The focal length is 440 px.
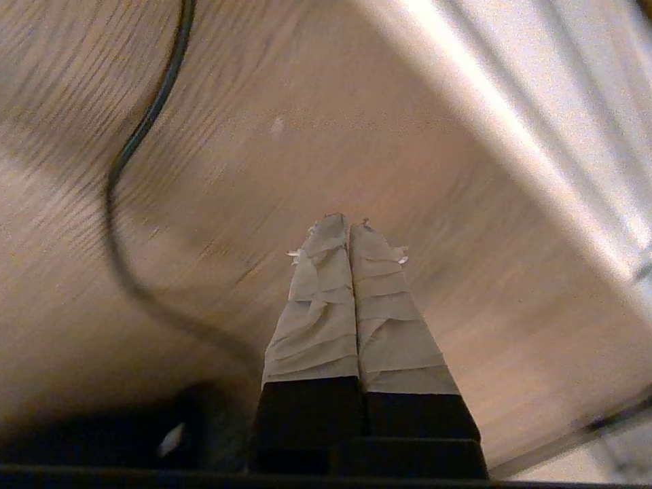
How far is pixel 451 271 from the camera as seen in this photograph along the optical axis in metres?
0.63

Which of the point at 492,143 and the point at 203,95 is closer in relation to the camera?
the point at 203,95

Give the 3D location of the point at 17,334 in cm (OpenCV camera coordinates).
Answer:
(-32.3, 9.4, 43.7)

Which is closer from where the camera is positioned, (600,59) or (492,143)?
(600,59)

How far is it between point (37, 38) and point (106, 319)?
0.30m

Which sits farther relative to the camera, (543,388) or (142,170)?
(543,388)

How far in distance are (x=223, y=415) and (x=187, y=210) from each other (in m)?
0.36

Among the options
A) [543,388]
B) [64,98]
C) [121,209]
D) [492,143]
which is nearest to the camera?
[64,98]

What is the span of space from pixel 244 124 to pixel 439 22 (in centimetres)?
16.1

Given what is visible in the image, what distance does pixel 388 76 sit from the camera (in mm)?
363

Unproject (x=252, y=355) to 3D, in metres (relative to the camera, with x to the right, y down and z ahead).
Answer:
(-0.107, 0.159, 0.623)

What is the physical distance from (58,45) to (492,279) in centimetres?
62.1

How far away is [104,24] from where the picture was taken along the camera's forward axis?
26.3 centimetres

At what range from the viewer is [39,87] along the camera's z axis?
27.5 cm

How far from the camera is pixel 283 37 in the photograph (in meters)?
0.31

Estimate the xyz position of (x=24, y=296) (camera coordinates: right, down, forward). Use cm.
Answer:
(-29.0, 5.0, 40.1)

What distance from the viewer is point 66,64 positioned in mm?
272

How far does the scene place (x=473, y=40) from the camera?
284 mm

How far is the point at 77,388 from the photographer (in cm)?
54.4

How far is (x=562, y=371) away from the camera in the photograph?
47.94 inches

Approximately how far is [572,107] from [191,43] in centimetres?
29.4

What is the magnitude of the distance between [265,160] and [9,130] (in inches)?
7.46

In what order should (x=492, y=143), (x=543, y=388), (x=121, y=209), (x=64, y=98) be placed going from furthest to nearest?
(x=543, y=388), (x=492, y=143), (x=121, y=209), (x=64, y=98)
